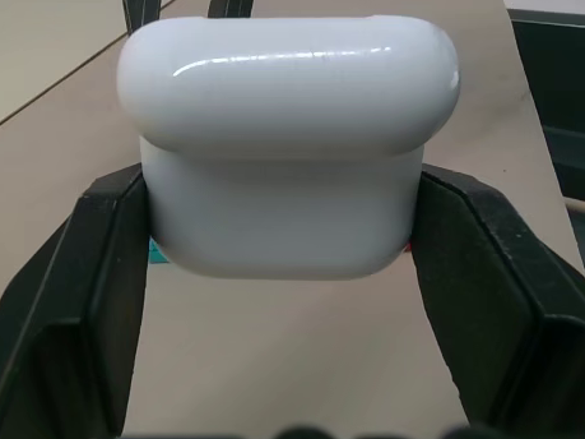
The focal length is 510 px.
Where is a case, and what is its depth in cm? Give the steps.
Location: (286, 151)
Endpoints: (141, 149), (424, 147)
Size in pixels = sqrt((424 - 141)^2 + (149 - 147)^2) = 283 px
True size: about 4.6 cm
Distance from the camera = focal length * true size / size in pixels = 510 * 4.6 / 283 = 8.3 cm
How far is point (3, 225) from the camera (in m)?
0.281
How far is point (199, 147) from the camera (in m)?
0.077
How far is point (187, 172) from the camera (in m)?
0.085
